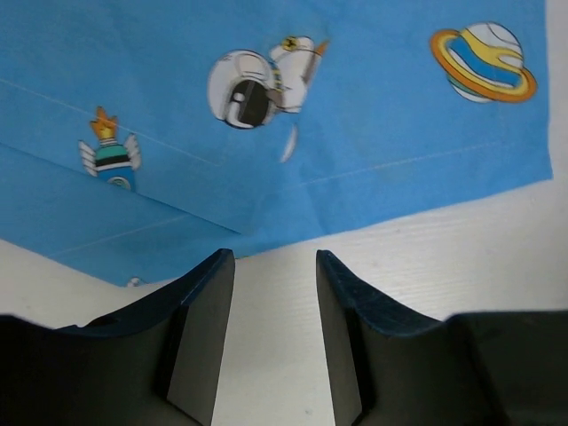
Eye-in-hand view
camera-to-point (60,86) distance: 0.16 meters
point (17,240) distance from point (532,41): 0.28 meters
the placemat seen at (355,115) distance to camera: 0.17 meters
line length point (522,280) to the placemat seen at (355,115): 0.14 meters
point (266,271) distance from viewpoint: 0.19 meters
